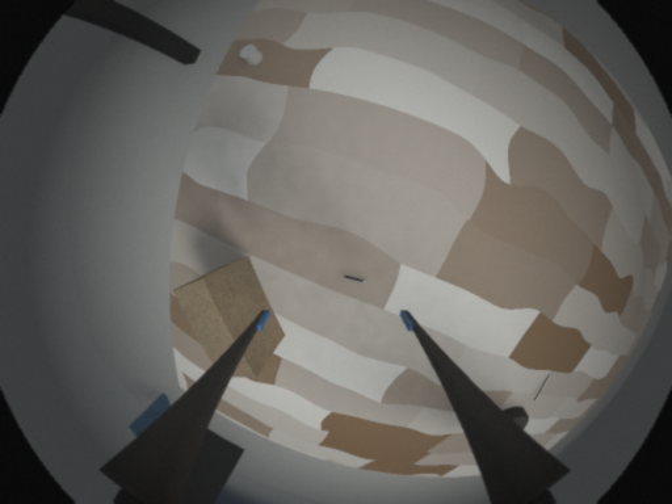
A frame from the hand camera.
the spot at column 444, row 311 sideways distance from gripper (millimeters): 98 right
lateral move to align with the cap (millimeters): 77 left
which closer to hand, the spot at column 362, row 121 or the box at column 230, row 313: box
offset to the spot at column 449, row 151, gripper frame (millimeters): 91 right; 110 up; 42 forward
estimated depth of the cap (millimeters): 141
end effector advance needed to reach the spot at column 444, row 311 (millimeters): 44
